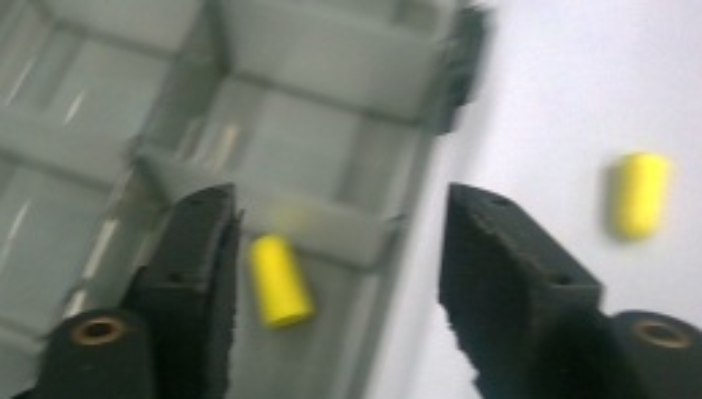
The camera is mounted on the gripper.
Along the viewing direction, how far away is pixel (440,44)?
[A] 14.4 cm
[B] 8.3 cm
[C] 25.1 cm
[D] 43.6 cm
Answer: [A] 14.4 cm
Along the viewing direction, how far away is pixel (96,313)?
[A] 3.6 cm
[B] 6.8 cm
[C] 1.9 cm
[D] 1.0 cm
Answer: [B] 6.8 cm
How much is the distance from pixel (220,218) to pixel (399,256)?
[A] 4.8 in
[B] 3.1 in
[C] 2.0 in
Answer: [C] 2.0 in
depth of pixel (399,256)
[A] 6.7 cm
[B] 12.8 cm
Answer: [B] 12.8 cm
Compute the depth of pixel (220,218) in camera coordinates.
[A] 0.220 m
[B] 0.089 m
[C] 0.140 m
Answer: [B] 0.089 m
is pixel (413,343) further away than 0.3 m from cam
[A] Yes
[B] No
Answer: [B] No
